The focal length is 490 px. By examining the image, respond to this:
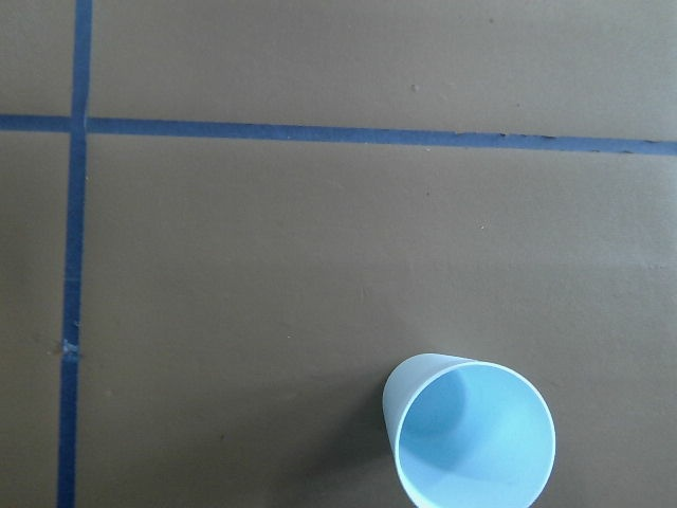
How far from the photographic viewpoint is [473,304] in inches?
12.46

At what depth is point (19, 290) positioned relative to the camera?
28.7 cm

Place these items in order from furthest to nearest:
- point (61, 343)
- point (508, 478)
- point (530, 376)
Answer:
point (530, 376)
point (61, 343)
point (508, 478)

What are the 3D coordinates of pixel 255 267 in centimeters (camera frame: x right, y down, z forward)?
(-5.1, 0.6, 30.3)

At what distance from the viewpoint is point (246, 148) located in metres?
0.31

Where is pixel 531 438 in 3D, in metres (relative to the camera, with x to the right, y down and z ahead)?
(0.098, 0.093, 0.251)

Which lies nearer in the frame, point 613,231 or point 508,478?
point 508,478

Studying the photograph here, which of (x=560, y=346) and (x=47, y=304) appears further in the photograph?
(x=560, y=346)

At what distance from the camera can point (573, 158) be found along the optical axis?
32.9 centimetres

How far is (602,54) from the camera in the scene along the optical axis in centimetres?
33.6

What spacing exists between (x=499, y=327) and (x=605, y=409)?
0.09 metres

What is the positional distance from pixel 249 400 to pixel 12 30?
0.873 feet

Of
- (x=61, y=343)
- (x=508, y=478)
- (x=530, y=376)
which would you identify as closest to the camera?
(x=508, y=478)

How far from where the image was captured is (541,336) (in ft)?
1.05

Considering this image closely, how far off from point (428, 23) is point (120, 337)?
10.95 inches

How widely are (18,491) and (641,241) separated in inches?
16.43

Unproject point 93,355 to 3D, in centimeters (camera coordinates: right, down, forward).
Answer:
(-14.5, 5.8, 29.0)

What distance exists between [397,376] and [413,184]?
121mm

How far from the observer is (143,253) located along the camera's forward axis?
29.6 cm

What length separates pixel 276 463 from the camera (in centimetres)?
29.8

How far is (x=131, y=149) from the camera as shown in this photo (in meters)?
0.30

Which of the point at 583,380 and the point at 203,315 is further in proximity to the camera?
the point at 583,380

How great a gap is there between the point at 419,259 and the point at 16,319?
0.24 m
